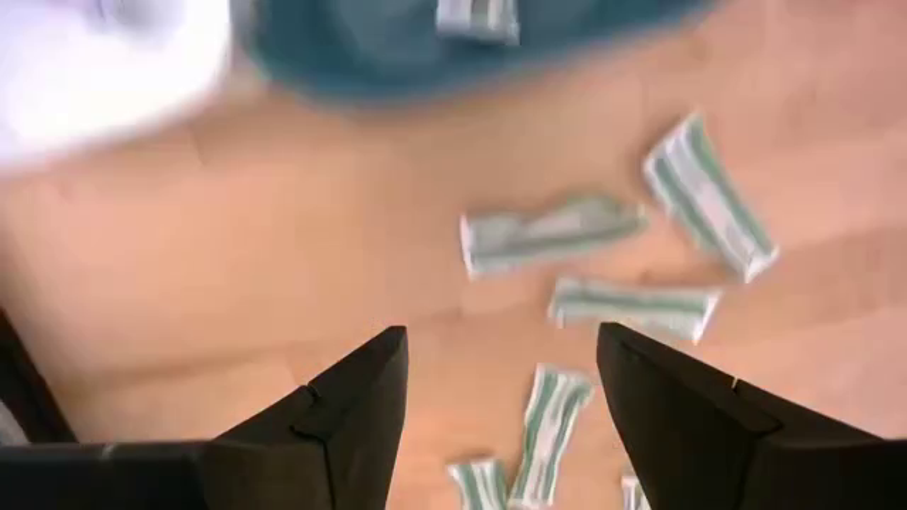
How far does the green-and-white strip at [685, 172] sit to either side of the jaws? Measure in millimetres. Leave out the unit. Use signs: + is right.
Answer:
+93
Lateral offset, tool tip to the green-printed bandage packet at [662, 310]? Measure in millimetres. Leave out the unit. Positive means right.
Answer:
+92
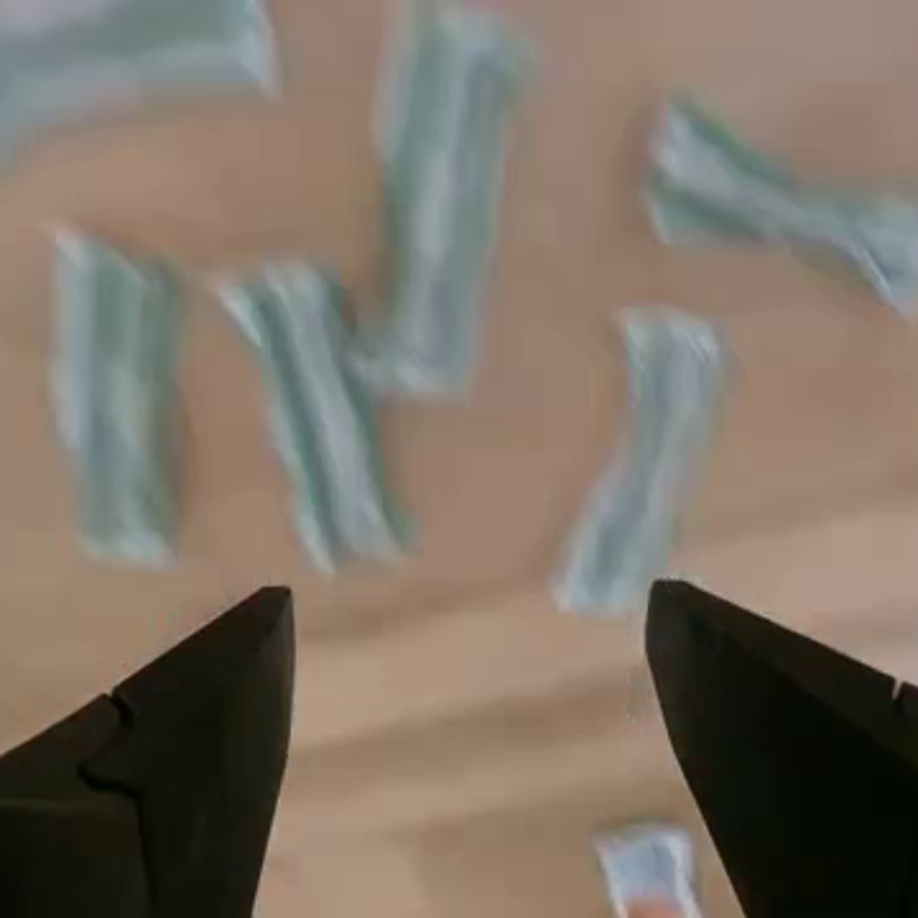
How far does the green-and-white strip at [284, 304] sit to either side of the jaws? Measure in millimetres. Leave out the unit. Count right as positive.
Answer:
-37
